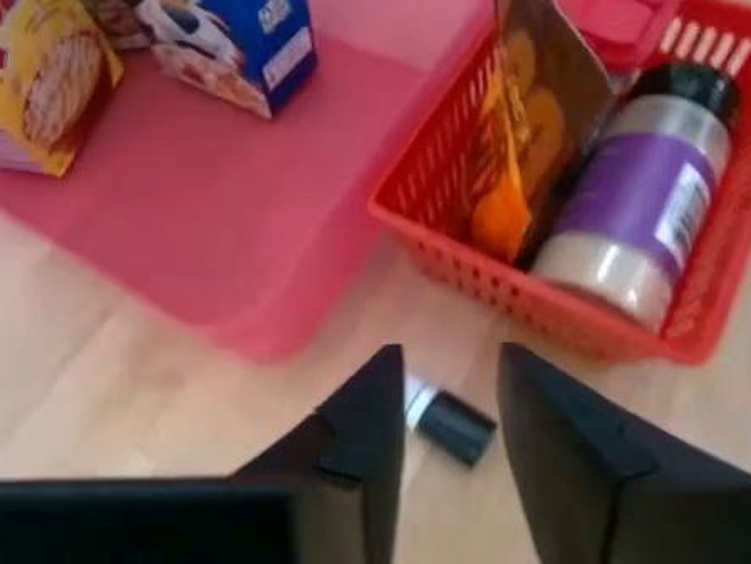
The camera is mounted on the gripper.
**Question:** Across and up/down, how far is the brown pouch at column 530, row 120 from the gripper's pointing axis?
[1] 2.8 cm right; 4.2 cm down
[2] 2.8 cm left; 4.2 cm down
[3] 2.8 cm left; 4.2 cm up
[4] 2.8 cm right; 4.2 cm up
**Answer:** 4

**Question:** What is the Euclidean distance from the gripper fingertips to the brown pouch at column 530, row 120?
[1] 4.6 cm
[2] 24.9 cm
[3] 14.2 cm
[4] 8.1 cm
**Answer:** 4

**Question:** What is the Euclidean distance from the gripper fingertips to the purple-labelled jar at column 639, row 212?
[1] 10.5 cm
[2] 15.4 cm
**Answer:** 1

